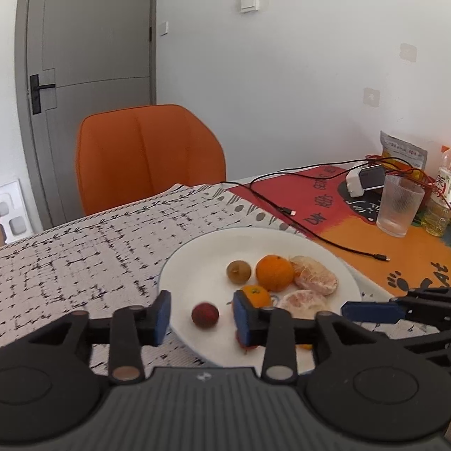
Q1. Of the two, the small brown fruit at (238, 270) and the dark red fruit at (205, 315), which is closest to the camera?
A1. the dark red fruit

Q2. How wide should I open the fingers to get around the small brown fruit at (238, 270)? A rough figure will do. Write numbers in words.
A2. three centimetres

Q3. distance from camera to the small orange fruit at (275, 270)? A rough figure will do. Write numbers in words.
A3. twenty-six centimetres

